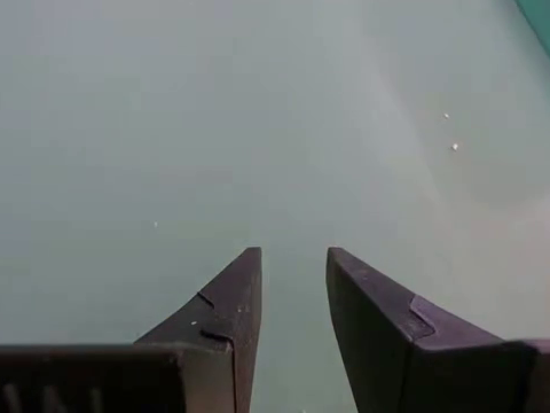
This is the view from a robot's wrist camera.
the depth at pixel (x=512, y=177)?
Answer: 0.178 meters
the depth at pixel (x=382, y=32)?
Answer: 0.191 meters
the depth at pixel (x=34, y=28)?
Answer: 0.155 meters
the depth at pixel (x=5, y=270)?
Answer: 0.126 meters
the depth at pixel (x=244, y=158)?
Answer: 0.156 meters
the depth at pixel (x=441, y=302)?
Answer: 0.153 meters
